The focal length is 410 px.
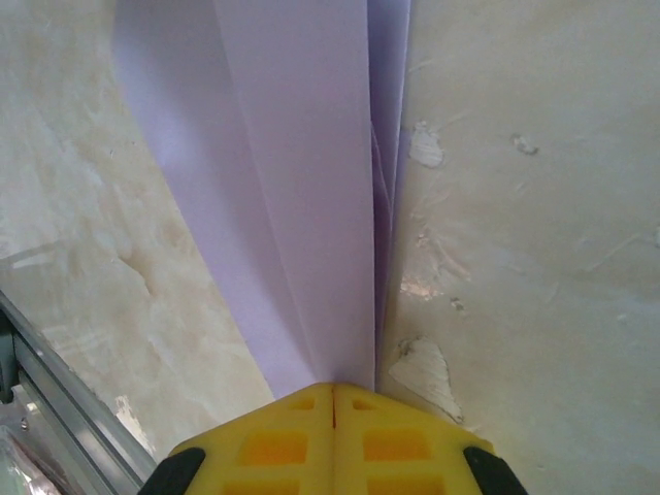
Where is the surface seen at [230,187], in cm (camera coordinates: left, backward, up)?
(2.4, -9.9, 1.6)

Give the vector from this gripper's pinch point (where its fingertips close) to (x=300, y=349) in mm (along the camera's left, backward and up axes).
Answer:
(7, 0, 13)

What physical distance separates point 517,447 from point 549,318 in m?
0.03

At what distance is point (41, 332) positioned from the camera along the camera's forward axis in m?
0.24

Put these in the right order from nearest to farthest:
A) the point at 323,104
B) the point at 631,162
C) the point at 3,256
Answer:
1. the point at 631,162
2. the point at 323,104
3. the point at 3,256

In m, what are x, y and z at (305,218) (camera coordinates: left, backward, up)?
(0.005, -0.083, 0.007)

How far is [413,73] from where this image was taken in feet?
0.23

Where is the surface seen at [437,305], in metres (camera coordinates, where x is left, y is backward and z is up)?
(-0.020, -0.075, -0.010)

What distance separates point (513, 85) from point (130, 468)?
21.9 cm

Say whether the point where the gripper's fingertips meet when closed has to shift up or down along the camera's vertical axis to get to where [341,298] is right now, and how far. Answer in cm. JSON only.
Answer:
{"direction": "up", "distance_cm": 2.6}

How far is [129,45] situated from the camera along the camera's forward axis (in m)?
0.12

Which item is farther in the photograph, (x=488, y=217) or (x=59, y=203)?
(x=59, y=203)

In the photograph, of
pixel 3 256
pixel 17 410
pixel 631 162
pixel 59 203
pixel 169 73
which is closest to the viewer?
pixel 631 162

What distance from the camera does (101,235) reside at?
0.529 ft

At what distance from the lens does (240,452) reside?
0.213 ft

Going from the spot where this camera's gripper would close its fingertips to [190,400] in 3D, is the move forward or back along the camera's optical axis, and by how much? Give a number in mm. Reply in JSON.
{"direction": "forward", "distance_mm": 47}

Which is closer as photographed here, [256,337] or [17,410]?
[256,337]

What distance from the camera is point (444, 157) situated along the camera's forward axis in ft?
0.23

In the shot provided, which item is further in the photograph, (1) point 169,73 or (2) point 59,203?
(2) point 59,203

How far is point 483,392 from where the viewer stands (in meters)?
0.07

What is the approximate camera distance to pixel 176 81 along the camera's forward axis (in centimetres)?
10.5

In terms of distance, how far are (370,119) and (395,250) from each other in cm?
2.5

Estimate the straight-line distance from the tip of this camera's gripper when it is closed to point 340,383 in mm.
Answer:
8

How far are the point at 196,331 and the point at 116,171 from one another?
66 mm

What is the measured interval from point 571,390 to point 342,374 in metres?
0.04

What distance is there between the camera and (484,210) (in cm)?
6.6

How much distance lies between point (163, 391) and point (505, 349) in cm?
12.9
